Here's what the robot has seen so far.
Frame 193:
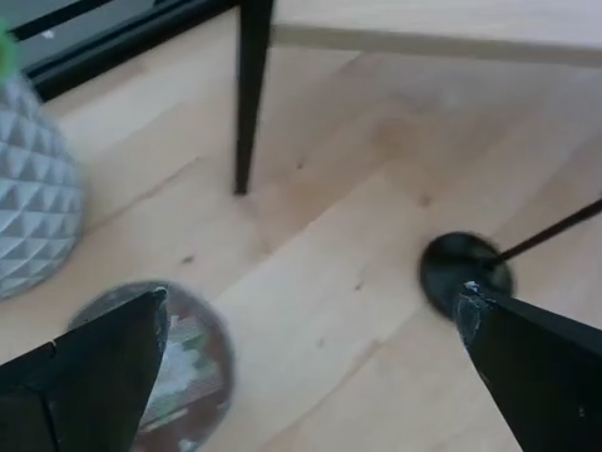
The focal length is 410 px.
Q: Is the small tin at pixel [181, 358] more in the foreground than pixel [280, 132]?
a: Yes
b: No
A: a
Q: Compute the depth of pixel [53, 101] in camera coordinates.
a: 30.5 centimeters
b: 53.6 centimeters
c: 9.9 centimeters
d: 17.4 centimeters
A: a
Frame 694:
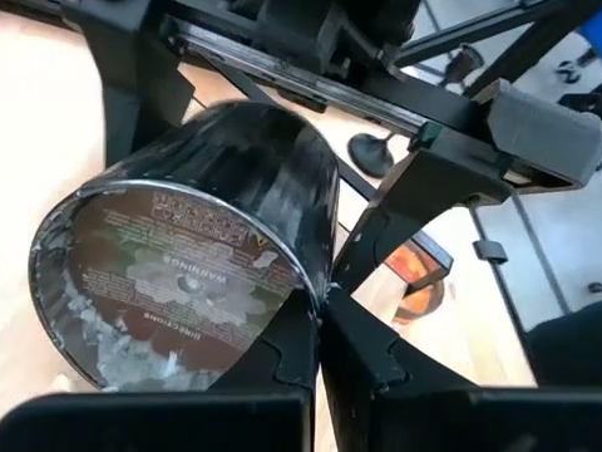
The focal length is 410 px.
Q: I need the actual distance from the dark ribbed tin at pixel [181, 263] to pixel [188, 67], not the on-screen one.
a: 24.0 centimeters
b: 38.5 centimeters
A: b
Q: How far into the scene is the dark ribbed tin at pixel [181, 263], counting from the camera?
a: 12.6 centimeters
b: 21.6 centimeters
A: a
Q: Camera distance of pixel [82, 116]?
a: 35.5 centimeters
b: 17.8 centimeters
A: a
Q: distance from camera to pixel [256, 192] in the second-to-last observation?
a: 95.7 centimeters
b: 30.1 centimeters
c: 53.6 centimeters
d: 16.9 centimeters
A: b
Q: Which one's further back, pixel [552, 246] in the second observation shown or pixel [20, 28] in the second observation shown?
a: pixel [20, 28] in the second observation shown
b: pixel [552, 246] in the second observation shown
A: b
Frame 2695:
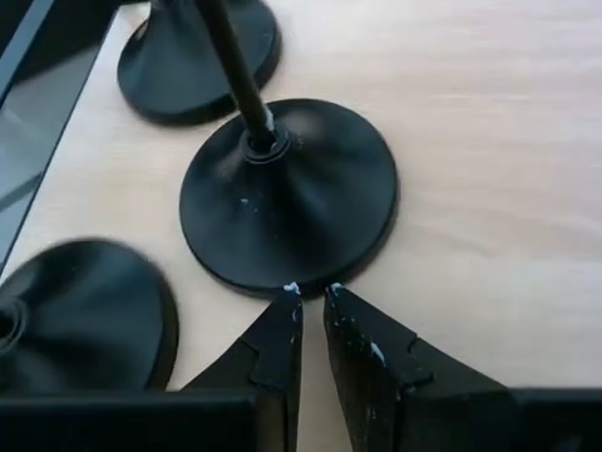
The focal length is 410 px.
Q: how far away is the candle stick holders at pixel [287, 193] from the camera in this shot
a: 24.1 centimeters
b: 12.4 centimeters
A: b
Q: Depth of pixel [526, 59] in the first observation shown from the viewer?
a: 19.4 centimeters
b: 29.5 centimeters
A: a
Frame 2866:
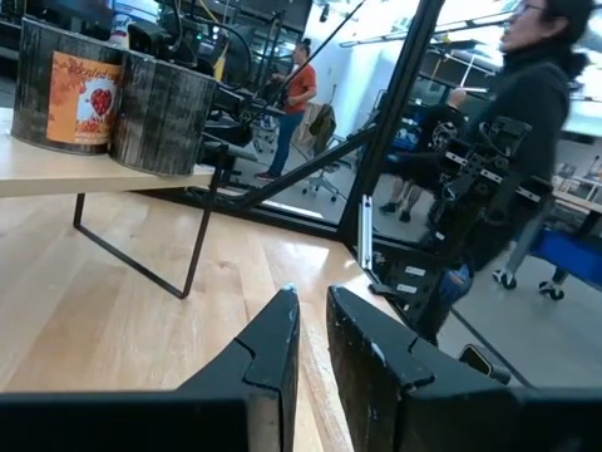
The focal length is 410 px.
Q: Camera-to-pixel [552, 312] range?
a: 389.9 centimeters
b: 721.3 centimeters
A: a
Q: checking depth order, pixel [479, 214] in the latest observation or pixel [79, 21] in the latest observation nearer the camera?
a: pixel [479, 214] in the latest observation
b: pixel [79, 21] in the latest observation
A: a
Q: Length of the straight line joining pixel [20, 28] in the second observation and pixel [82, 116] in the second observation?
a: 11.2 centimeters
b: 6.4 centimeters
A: a
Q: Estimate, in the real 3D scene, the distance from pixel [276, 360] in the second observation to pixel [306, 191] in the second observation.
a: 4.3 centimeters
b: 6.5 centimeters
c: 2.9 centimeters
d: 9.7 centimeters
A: b
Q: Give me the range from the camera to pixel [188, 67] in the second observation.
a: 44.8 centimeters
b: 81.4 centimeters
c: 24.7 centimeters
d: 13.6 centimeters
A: a
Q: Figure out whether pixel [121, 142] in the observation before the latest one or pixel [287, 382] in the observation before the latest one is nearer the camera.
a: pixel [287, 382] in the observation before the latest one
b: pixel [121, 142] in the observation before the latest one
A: a
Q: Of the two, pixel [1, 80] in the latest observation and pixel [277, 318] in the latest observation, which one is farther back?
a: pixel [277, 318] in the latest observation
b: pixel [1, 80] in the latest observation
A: b
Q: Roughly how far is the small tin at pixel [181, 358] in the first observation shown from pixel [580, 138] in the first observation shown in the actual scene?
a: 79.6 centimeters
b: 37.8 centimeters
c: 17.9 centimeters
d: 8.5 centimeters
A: b
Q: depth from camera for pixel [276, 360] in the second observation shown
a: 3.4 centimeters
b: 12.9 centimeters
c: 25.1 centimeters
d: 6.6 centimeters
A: d
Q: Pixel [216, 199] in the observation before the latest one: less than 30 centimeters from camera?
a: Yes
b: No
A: a
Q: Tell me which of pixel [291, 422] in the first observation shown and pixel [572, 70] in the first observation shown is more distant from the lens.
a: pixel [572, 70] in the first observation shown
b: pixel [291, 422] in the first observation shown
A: a
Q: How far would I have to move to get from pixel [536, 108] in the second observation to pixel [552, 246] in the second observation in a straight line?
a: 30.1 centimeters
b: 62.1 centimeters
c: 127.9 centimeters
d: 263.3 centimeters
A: d
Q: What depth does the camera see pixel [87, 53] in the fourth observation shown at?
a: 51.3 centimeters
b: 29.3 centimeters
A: b
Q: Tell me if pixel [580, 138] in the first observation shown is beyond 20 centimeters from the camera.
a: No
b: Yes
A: b
